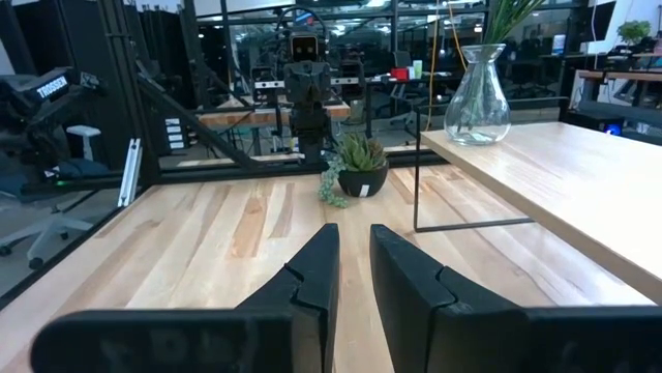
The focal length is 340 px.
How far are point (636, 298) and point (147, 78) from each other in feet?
2.709

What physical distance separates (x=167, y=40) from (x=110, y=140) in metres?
1.218

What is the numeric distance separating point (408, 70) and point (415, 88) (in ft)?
1.246

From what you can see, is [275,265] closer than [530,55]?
Yes

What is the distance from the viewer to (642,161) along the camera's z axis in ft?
0.976

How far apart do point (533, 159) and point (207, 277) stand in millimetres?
379

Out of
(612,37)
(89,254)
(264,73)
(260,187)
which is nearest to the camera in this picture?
(89,254)

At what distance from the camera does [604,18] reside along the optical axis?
3.066 metres

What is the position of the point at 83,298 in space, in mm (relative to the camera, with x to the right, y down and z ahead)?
(-282, 131, 385)

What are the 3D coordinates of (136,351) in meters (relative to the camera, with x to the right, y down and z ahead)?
(-0.020, 0.018, 0.035)

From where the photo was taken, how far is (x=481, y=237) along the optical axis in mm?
464

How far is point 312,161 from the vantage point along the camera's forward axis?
0.752m

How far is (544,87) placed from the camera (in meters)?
4.118

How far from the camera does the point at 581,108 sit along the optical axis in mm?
3064

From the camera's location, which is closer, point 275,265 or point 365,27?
point 275,265

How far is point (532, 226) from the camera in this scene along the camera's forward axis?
1.586 feet

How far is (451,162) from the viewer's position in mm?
355

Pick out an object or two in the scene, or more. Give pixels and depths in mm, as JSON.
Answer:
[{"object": "small green potted plant", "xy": [360, 165], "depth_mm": 575}]
